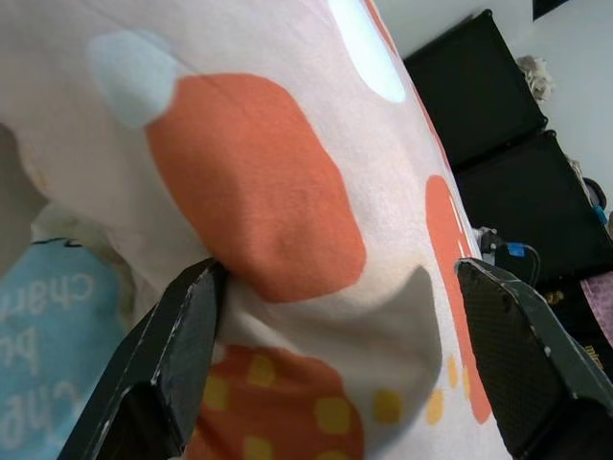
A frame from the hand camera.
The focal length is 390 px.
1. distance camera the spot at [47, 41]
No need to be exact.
87 millimeters.
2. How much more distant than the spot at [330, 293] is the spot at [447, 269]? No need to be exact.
32 millimeters.
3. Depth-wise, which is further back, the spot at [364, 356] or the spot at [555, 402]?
The spot at [364, 356].
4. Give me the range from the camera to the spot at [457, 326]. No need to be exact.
119 millimeters.
